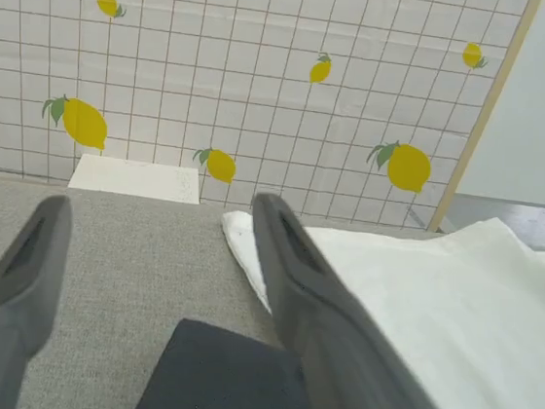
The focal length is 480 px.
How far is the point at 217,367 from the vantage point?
222 millimetres

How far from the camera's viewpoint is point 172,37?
759mm

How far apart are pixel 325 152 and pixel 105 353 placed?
73.2cm

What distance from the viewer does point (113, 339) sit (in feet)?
0.761

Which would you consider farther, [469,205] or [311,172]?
[469,205]

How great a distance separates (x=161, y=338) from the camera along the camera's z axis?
0.239 metres

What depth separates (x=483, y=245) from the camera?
0.393 m

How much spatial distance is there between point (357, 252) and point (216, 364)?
158 millimetres

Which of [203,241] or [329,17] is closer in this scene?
[203,241]

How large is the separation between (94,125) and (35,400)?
0.696m

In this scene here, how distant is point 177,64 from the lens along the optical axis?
0.785 metres

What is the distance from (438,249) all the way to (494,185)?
93.3 centimetres

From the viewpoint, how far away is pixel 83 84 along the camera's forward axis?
0.771m

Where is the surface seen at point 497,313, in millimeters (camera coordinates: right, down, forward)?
(129, 63, 328)

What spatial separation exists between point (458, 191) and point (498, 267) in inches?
35.37

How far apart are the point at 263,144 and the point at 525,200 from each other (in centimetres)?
70.1

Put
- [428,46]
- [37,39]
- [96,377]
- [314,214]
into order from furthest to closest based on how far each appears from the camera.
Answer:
[314,214], [428,46], [37,39], [96,377]

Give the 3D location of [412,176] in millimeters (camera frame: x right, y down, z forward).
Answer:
(244, -53, 966)

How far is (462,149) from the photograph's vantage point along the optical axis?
94.9 cm

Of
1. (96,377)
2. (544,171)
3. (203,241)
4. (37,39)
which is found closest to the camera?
(96,377)

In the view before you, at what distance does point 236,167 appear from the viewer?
90.4 cm

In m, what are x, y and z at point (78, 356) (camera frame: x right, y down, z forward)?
(-0.091, 0.073, 0.217)

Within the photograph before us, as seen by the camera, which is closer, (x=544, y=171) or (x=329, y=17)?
(x=329, y=17)
